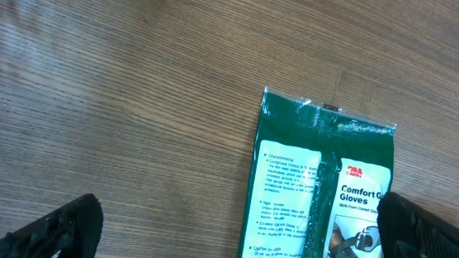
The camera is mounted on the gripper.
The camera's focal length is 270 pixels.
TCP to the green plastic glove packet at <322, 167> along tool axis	11 centimeters
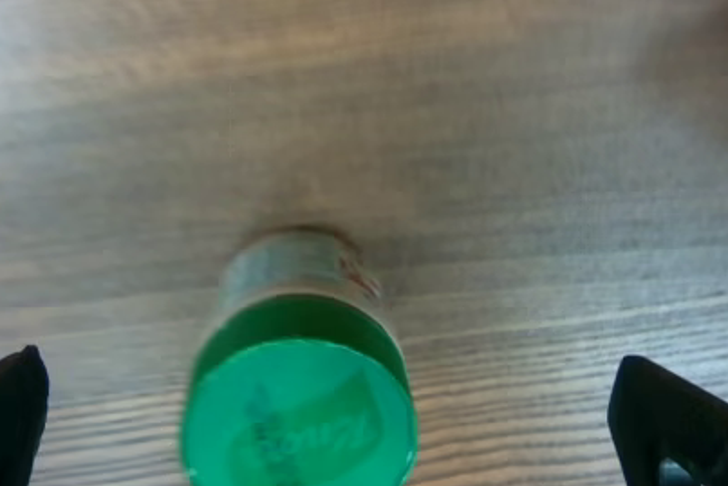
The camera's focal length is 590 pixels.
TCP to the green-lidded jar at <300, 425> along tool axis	4 centimeters
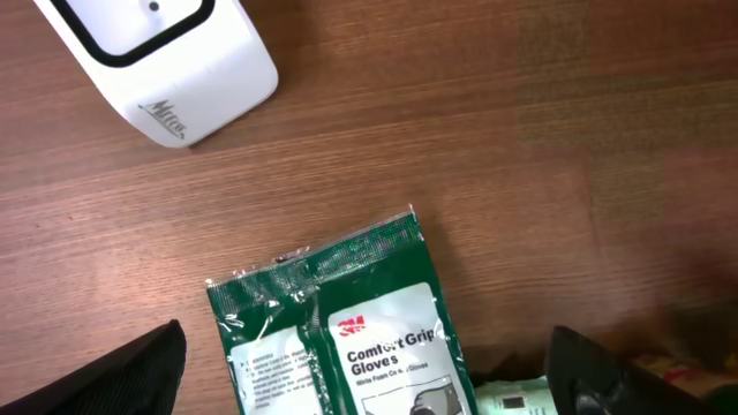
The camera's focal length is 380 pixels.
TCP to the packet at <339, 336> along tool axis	9 centimeters
